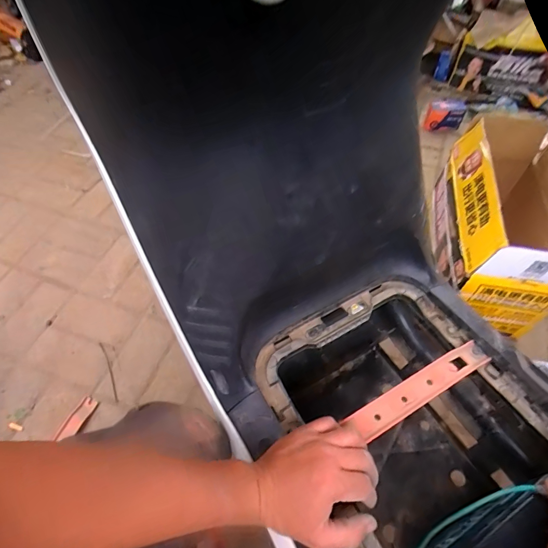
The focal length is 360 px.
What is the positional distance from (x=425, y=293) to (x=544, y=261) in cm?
25.4

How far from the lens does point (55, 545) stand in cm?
25.1

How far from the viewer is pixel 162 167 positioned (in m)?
0.510

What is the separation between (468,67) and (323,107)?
4.523 feet

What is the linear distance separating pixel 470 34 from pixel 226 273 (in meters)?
1.463

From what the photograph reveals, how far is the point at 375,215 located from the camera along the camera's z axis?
0.419 meters

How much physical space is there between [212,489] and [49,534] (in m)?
0.123

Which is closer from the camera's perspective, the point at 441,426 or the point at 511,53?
the point at 441,426

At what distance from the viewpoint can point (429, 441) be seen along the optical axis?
55.6 centimetres

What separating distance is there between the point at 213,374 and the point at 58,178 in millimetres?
1080

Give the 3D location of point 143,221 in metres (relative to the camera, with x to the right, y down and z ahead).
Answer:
(-0.127, -0.051, 0.354)

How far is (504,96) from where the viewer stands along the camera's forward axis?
1343mm

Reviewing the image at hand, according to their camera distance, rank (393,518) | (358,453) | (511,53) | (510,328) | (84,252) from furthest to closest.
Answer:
(511,53) → (84,252) → (510,328) → (393,518) → (358,453)

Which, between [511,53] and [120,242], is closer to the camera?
[120,242]

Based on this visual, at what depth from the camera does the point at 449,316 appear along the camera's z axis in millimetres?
497

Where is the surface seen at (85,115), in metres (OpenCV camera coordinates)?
(-0.195, -0.164, 0.377)

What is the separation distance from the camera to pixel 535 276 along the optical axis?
2.115ft

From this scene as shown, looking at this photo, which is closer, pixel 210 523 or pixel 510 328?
pixel 210 523

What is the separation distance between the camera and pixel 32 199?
1152 millimetres

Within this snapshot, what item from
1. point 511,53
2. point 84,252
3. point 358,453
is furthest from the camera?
point 511,53

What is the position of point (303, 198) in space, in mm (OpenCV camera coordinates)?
(29, -74, 354)

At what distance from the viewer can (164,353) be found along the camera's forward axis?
31.80 inches

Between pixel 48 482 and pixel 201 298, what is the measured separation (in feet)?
0.655
